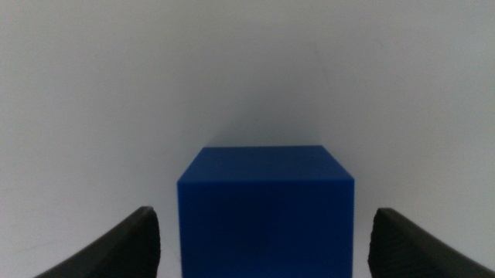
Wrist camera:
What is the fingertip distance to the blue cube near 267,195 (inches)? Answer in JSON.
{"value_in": 0.6}

